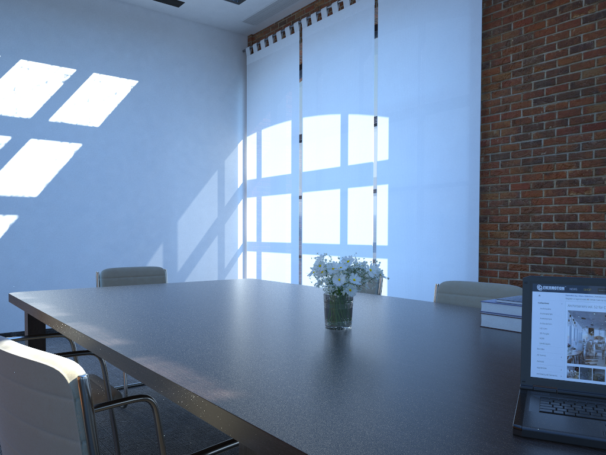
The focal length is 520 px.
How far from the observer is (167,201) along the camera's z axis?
6.82 meters

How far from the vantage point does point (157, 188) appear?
6733mm

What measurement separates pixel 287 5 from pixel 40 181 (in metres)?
3.60

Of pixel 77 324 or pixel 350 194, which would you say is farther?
pixel 350 194

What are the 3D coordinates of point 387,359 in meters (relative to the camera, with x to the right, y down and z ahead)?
(0.25, 0.34, 1.58)

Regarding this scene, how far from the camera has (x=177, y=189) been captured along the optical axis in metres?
6.90

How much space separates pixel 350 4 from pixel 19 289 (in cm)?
480

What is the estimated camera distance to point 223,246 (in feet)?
24.1

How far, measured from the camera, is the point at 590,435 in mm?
945

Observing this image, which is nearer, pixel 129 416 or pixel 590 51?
pixel 129 416

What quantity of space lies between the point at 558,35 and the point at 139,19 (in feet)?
16.0

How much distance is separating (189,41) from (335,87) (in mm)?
2324

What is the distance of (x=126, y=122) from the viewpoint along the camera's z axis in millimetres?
6472

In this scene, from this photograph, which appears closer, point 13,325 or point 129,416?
point 129,416

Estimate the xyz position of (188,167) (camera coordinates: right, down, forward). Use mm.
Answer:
(-1527, -1080, 6992)

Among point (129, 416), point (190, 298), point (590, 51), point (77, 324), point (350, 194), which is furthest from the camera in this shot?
point (350, 194)

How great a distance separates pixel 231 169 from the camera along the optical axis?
7.39 meters

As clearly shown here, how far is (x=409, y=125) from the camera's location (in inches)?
200

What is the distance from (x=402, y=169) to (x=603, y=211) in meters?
1.90

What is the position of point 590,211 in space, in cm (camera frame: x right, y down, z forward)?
(211, -27, 385)

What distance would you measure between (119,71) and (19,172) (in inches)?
67.1

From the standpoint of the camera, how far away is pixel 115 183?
252 inches

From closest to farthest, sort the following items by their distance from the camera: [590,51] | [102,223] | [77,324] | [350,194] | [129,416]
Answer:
[77,324] < [129,416] < [590,51] < [350,194] < [102,223]
